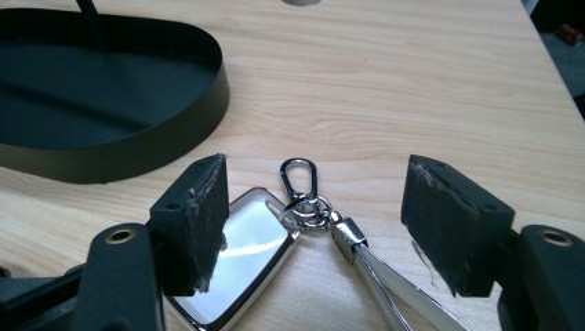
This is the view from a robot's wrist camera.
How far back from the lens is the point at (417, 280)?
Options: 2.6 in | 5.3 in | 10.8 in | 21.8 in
5.3 in
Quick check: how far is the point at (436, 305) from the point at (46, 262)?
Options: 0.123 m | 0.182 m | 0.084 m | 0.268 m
0.182 m
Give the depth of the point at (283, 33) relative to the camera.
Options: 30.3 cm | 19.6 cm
30.3 cm
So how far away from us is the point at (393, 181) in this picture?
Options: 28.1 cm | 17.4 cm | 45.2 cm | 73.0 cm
17.4 cm
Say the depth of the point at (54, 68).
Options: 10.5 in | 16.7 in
10.5 in
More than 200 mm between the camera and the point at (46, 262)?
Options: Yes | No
No
